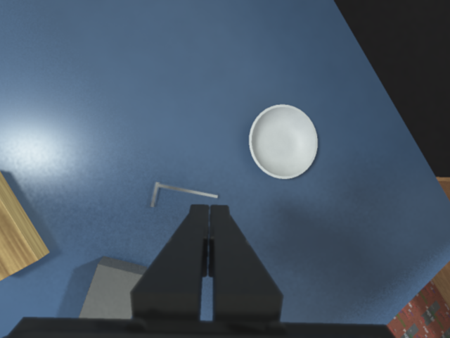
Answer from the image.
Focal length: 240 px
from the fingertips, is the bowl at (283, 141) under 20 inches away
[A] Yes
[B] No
[A]
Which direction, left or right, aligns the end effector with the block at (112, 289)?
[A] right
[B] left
[B]
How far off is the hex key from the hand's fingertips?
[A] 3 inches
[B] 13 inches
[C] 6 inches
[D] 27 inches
[C]
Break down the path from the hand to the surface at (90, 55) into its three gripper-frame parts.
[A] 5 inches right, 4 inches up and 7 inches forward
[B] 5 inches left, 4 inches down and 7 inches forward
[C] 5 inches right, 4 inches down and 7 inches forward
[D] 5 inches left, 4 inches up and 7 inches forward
[D]
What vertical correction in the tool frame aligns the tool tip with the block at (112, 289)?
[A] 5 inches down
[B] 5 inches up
[A]
